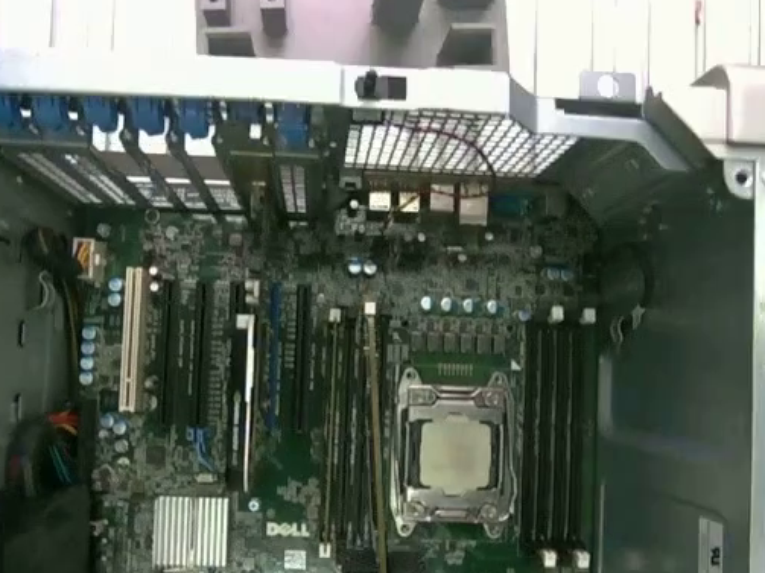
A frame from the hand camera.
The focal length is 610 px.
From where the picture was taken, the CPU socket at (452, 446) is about 36.9 cm away.
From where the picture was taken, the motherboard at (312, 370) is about 37.3 cm away.
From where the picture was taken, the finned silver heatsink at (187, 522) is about 35.9 cm away.
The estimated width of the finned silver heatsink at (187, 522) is 4.3 cm.
